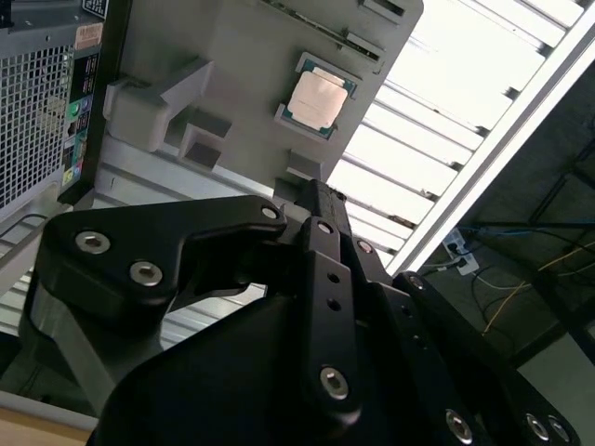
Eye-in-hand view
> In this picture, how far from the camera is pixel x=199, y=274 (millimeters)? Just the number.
98
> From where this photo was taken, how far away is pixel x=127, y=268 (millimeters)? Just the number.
70
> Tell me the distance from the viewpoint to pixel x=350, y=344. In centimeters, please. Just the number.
7
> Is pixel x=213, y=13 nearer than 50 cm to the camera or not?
Yep.
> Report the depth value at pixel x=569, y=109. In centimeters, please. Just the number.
111
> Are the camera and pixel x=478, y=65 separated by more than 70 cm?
Nope.
